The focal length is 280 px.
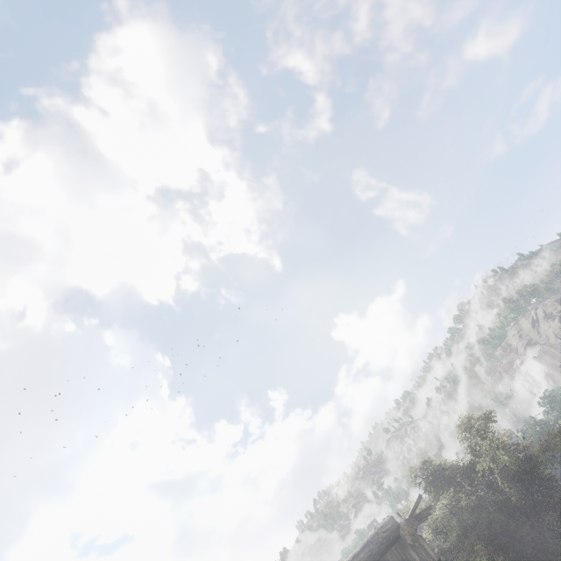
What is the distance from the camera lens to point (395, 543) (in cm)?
782

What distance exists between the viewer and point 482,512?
15484 mm

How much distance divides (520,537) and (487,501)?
68.4 inches

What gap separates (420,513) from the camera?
10117 mm

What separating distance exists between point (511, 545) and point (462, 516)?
221cm

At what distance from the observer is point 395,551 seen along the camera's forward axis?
7711 millimetres

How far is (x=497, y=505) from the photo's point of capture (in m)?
16.9

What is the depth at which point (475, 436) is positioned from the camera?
18.8 m

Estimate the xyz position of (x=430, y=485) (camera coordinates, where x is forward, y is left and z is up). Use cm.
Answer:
(1973, -1058, -1440)

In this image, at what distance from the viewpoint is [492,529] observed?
1477 centimetres

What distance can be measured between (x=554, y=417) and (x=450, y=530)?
196ft

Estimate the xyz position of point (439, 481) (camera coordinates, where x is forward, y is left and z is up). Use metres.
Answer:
(19.48, -11.05, -13.97)

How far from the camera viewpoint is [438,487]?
63.9ft

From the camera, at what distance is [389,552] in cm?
774

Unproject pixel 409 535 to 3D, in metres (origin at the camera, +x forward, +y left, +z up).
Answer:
(7.77, -3.58, -7.06)

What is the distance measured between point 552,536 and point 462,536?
4.23m
